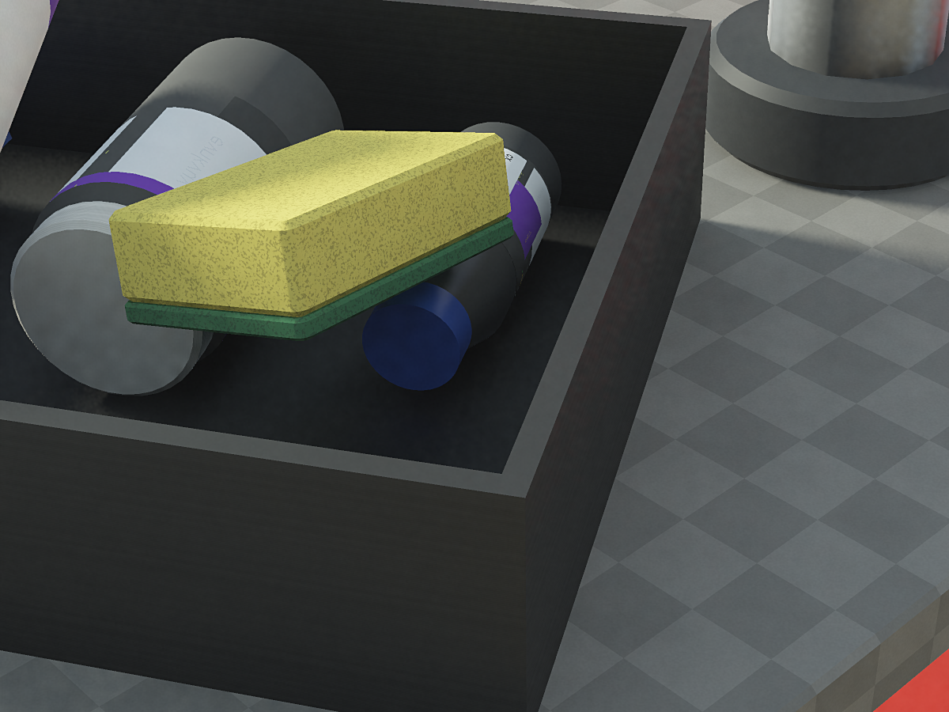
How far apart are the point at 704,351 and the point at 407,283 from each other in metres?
0.124

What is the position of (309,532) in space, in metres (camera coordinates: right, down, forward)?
(-0.037, 0.040, 0.409)

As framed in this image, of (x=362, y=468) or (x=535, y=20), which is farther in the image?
(x=535, y=20)

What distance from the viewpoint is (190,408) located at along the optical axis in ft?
1.777

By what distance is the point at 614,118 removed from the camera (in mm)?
616

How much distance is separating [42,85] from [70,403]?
0.571 ft

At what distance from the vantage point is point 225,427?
533 millimetres

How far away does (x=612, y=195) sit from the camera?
0.633 meters

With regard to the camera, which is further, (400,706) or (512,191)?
(512,191)

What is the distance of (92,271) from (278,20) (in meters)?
0.151

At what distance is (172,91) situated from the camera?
577mm

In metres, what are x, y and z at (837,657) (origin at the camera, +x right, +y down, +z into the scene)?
(0.091, 0.075, 0.452)

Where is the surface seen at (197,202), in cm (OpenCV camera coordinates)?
(-7.3, -4.0, 47.5)

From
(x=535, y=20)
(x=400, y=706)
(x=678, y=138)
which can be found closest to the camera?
(x=400, y=706)

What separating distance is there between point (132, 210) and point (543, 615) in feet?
0.505

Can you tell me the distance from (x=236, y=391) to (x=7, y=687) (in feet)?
0.427

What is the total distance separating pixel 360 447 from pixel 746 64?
0.232 meters

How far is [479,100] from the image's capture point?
2.054ft

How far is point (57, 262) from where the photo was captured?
1.703 ft

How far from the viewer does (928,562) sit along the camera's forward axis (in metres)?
0.481

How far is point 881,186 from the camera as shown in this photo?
0.647 meters

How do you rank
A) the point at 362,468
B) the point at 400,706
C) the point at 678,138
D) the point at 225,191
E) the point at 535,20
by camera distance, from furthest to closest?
the point at 535,20 > the point at 678,138 > the point at 225,191 > the point at 400,706 > the point at 362,468

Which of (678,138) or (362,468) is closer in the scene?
(362,468)
